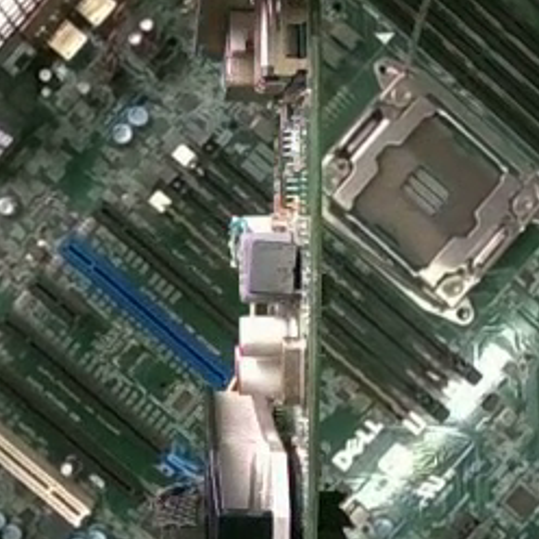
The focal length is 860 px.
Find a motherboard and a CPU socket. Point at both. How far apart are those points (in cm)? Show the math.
Motherboard: pixel (520, 314), depth ~ 36.8 cm
CPU socket: pixel (424, 194), depth ~ 36.4 cm
Gap across the image ~ 6.7 cm
Depth gap = 36.8 - 36.4 = 0.4 cm
Straight-line distance = sqrt(gap across the image**2 + depth gap**2) = sqrt(6.7**2 + 0.4**2) = 6.7 cm
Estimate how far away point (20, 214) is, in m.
0.363
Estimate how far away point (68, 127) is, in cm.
36.2
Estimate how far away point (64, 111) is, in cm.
36.1
